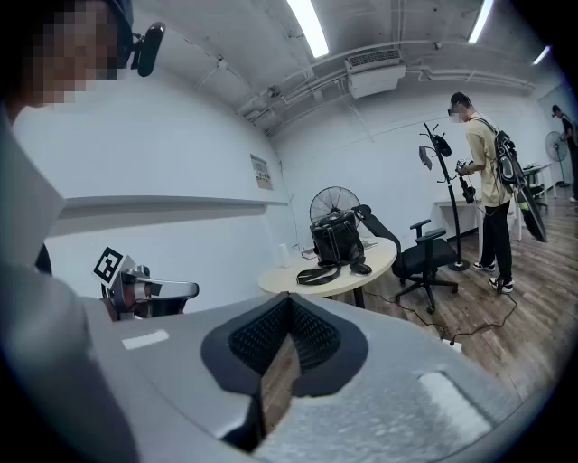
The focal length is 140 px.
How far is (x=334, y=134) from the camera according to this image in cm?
212.6

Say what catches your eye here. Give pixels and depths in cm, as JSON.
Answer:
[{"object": "bag", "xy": [336, 236], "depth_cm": 64.2}]

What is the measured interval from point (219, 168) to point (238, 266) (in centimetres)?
105.7

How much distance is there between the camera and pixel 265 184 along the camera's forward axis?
203.7 centimetres

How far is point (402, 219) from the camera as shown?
6.045ft

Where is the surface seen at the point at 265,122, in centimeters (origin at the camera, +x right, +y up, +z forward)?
(-47.5, 196.1, 220.1)

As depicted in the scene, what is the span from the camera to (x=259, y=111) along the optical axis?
6.225 feet

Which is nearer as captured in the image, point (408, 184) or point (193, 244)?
point (193, 244)

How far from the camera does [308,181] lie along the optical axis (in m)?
2.443

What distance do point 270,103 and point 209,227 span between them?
2.222m

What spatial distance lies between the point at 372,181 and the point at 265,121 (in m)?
2.217

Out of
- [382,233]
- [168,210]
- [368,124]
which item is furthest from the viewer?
[368,124]

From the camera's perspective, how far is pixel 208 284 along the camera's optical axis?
1.010 m

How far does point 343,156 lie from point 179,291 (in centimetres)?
259.9

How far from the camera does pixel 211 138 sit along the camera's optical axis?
123.9 centimetres

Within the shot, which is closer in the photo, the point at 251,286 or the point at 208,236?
the point at 208,236

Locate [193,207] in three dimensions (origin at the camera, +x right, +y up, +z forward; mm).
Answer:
(-876, 166, 1081)

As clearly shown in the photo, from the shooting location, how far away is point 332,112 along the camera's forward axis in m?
2.057
